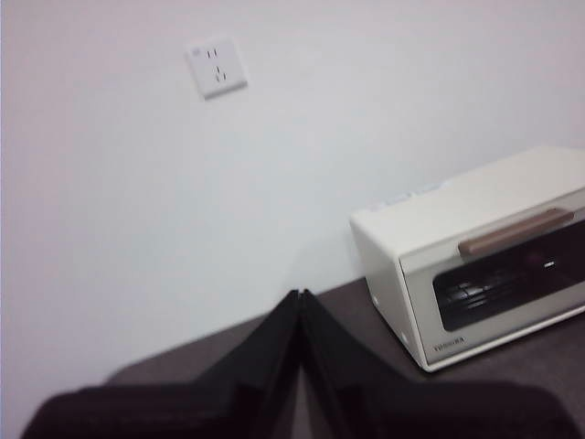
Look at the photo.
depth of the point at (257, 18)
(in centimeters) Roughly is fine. roughly 77 centimeters
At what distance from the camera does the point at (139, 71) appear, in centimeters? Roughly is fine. roughly 76 centimeters
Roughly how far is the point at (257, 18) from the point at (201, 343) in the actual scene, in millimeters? roughly 651 millimeters
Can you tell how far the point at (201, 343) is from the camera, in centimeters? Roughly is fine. roughly 87 centimeters
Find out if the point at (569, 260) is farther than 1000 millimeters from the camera nope
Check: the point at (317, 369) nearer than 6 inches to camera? yep
